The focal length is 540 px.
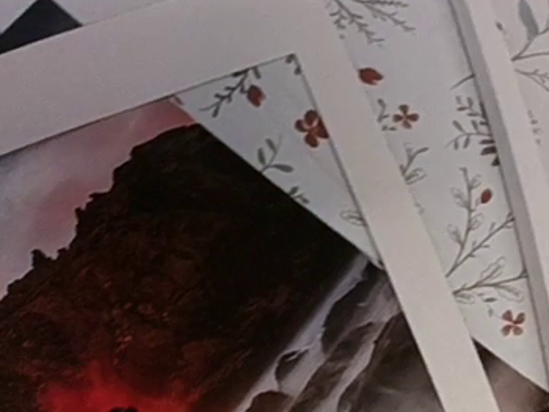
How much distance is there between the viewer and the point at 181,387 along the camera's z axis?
221 mm

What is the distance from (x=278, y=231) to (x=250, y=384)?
6.9 cm

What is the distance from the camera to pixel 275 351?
0.742 ft

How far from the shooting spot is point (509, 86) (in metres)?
0.247

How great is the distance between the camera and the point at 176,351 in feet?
0.733

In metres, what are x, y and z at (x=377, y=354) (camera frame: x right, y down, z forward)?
(0.044, 0.067, 0.228)

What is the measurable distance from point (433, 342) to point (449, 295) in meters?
0.023

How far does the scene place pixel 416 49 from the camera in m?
0.255

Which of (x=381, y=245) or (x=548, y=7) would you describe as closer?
(x=381, y=245)

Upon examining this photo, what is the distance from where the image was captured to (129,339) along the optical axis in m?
0.223

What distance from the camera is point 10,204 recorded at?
0.227 m

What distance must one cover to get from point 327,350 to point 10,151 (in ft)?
0.560

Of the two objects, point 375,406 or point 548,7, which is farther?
point 548,7

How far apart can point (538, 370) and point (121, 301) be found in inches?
7.89

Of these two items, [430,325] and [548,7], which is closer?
[430,325]

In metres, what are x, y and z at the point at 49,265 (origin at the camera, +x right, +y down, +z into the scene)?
(-0.101, 0.027, 0.224)

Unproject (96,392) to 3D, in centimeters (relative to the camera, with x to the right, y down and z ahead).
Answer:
(-7.9, 8.2, 21.8)

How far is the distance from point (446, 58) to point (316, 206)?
10.3 cm

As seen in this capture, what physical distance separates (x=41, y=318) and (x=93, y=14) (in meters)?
0.146

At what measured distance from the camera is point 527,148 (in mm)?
244

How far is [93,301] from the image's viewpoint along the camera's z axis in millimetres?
224
